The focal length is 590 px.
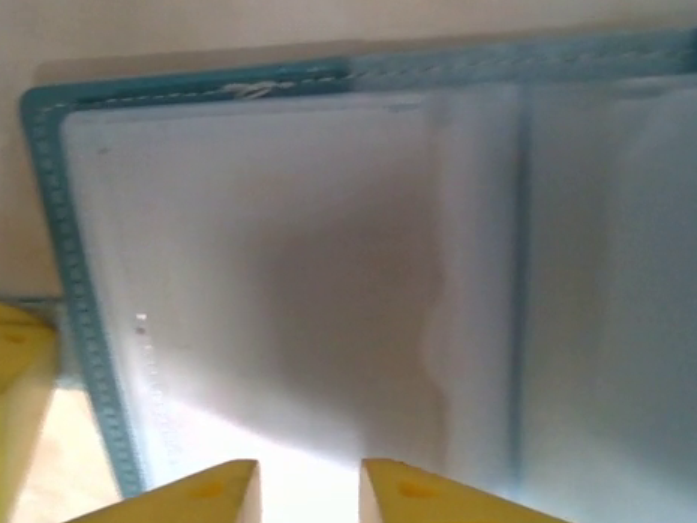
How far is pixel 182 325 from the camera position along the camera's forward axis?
4.29 inches

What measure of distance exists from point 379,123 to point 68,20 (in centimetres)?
5.5

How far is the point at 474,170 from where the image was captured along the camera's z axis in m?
0.086

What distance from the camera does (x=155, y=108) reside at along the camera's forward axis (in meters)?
0.095

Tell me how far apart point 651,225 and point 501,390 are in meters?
0.034

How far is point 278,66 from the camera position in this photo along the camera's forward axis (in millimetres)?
88

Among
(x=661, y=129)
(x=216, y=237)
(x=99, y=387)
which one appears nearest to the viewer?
(x=661, y=129)

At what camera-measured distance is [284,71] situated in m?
0.088

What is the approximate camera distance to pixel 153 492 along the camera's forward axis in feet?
0.250

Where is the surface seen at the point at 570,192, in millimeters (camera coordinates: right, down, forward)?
(31, -10, 84)

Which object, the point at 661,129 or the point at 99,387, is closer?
the point at 661,129

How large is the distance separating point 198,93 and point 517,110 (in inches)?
1.90

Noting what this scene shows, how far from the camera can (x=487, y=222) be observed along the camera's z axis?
8.8cm

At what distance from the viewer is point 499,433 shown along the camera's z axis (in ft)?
0.328

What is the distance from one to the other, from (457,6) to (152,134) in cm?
5.2

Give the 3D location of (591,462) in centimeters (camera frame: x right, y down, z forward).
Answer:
(3.9, 3.2, 9.6)

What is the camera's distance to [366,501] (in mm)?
83

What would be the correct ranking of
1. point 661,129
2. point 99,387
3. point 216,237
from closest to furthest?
point 661,129 → point 216,237 → point 99,387

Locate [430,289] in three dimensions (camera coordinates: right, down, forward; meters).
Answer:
(0.013, 0.004, 0.093)

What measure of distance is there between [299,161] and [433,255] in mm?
25

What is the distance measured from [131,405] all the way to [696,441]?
4.00 inches

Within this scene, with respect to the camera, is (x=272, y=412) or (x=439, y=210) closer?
(x=439, y=210)
